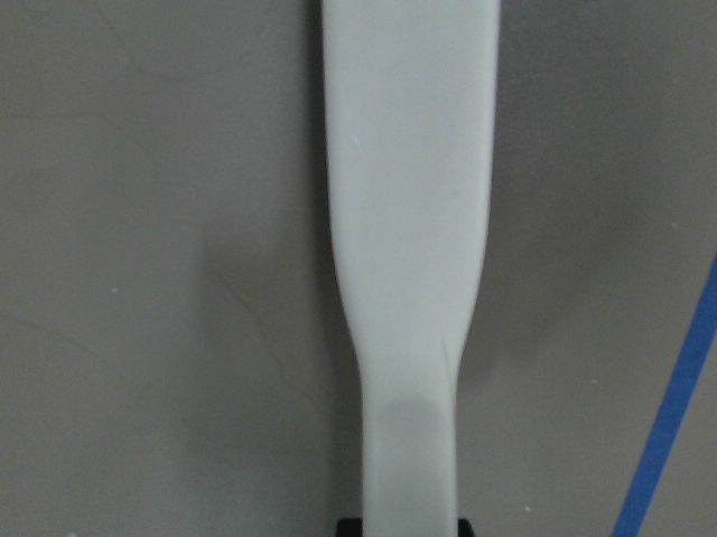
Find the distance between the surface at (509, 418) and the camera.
approx. 191 millimetres
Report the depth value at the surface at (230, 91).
approx. 167 millimetres
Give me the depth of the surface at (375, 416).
approx. 148 millimetres
